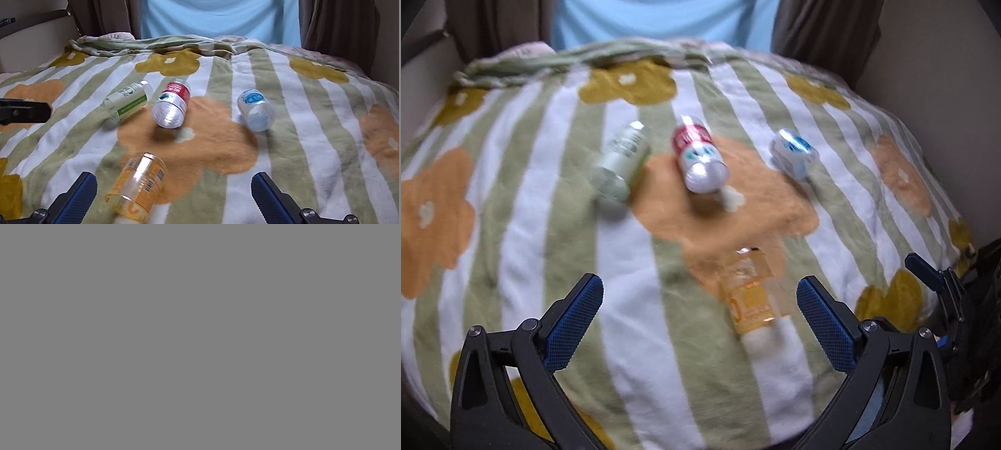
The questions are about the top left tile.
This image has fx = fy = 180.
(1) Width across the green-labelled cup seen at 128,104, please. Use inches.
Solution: ~2.5 in
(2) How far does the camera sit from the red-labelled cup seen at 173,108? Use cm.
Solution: ~33.7 cm
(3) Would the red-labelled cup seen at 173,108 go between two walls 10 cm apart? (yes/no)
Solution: Yes
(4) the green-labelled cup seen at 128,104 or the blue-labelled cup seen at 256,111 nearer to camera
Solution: The blue-labelled cup
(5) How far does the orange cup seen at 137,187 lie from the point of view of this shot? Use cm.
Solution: ~20.0 cm
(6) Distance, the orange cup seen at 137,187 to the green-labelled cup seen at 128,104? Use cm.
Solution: ~22.9 cm
